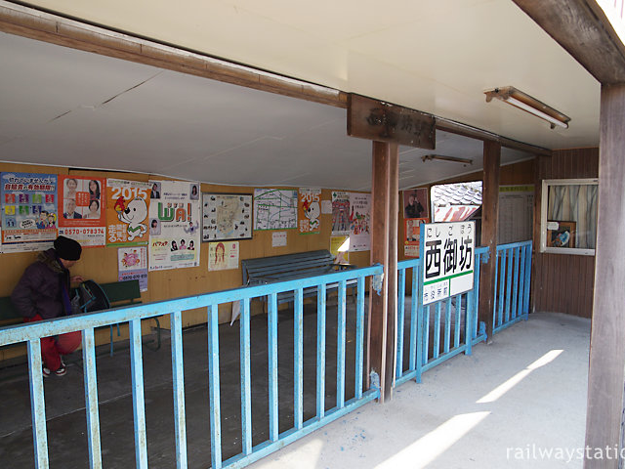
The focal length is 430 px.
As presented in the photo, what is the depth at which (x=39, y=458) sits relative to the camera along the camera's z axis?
1699 mm

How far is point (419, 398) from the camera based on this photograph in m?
3.50

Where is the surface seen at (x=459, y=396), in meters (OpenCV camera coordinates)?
(1.22, 1.34, 3.53)

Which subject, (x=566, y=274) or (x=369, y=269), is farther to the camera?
(x=566, y=274)

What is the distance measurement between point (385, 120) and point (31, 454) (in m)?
3.31

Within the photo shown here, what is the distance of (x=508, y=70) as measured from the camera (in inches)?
96.9

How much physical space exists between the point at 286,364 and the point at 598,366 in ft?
10.1

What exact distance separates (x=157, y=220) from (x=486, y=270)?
3857mm

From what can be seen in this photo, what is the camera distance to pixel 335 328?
568 centimetres

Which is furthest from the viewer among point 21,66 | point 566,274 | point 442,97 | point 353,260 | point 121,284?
point 353,260

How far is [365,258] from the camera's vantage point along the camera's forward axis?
26.6 ft

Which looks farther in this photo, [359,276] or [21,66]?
[359,276]

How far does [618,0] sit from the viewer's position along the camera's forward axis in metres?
1.40

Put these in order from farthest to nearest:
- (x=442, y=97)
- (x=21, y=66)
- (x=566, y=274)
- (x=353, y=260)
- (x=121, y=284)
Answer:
(x=353, y=260) > (x=566, y=274) > (x=121, y=284) > (x=442, y=97) > (x=21, y=66)

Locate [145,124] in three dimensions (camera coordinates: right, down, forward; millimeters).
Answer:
(-1260, -829, 3300)

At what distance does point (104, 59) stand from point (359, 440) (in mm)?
2730

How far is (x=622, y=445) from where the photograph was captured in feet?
5.95

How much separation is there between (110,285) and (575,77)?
182 inches

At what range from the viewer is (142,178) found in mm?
4968

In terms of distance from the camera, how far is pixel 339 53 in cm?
217

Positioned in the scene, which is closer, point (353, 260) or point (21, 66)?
point (21, 66)

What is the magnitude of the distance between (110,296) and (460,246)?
12.1ft

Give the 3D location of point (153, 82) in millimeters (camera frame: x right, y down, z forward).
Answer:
(-940, -901, 2595)
